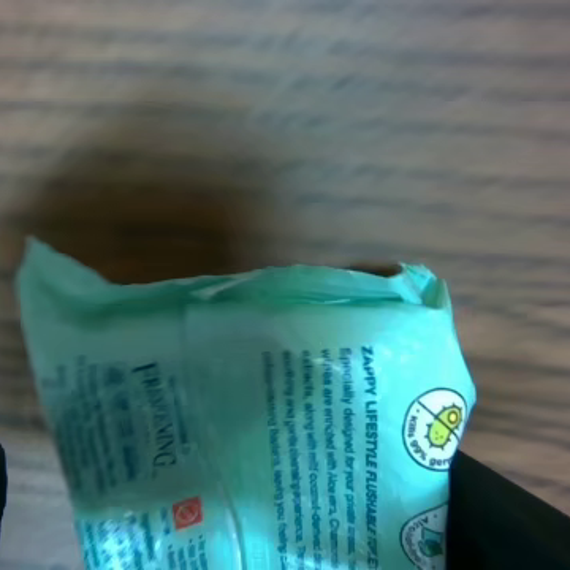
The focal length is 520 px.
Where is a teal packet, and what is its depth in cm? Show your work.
Position in the image: (260, 396)
Opposite edges: (43, 405), (472, 405)
Span in pixels = 472 - 43 = 429 px
True span: about 6.7 cm
Distance from the camera = focal length * true span / span in pixels = 520 * 6.7 / 429 = 8.1 cm
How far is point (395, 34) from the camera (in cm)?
10.1
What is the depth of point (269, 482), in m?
0.080
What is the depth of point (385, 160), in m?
0.104
